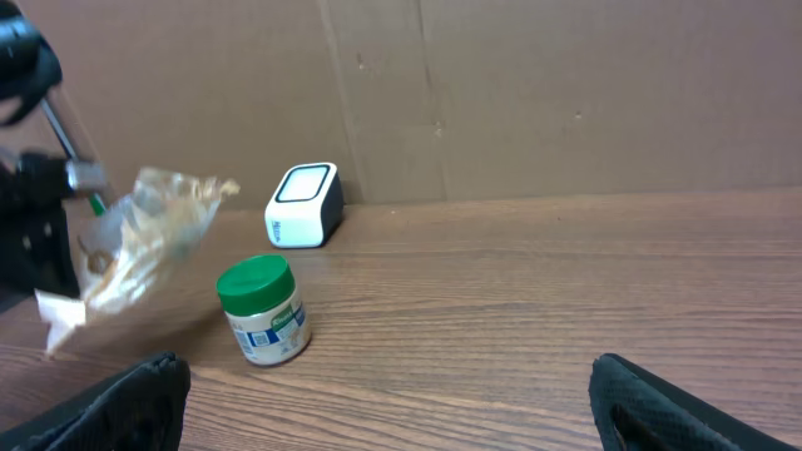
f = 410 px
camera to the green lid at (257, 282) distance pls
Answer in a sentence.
The estimated depth of the green lid at (257, 282) from the camera is 0.350 meters.
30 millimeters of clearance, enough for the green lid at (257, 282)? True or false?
false
